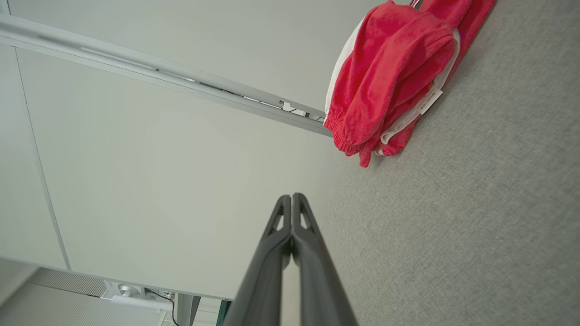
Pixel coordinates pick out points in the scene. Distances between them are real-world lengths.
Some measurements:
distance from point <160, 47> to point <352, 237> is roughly 64 cm
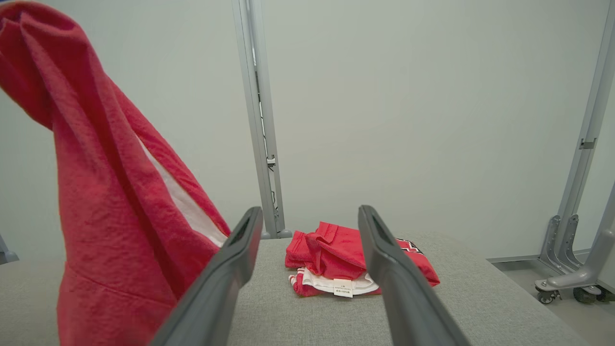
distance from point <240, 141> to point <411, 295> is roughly 68 cm
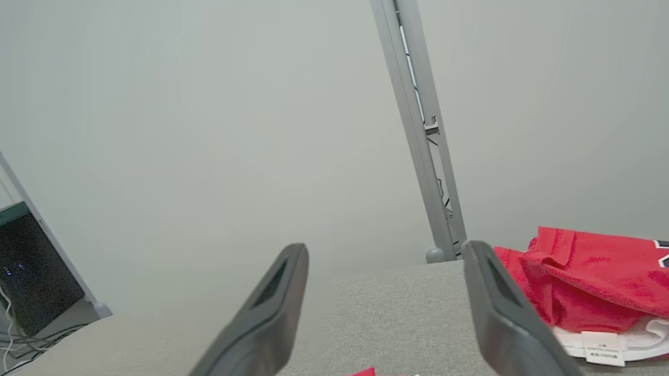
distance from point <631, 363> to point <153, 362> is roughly 50 cm
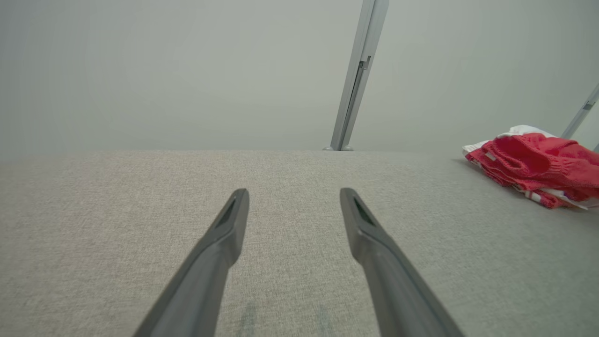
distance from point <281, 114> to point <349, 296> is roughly 49 cm
